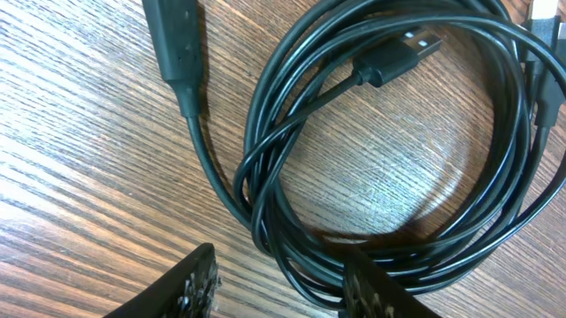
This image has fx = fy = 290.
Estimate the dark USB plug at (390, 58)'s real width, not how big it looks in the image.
0.012 meters
